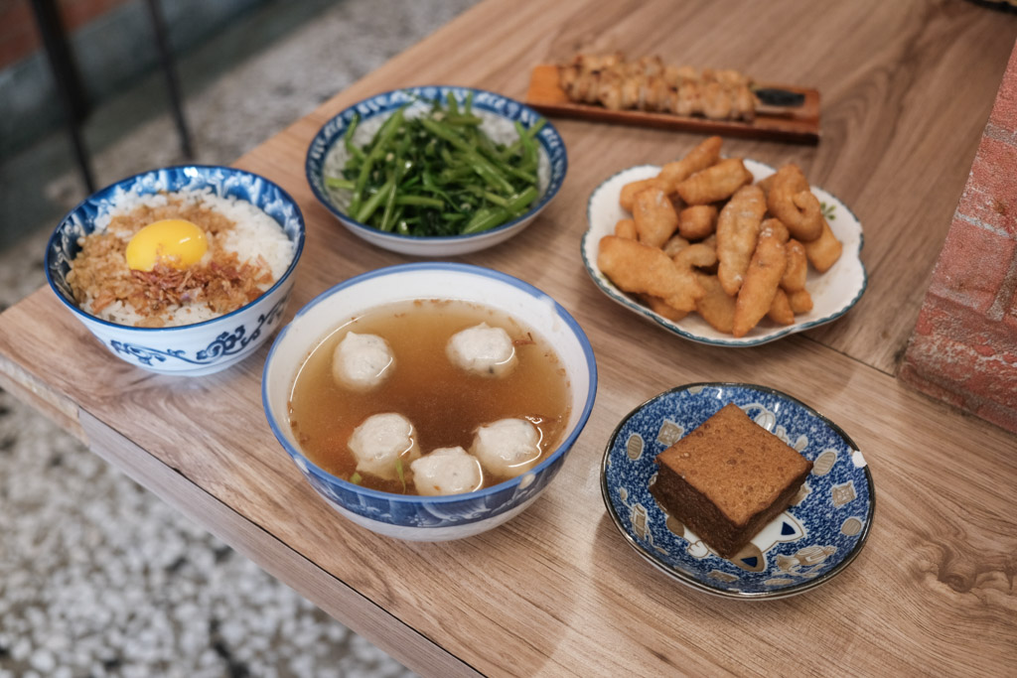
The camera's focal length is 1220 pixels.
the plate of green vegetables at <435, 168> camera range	73 centimetres
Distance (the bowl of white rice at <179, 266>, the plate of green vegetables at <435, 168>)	17 centimetres
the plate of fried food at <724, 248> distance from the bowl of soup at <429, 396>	19 centimetres
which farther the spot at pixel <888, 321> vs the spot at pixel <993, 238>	the spot at pixel <888, 321>
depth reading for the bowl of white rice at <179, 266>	63 centimetres
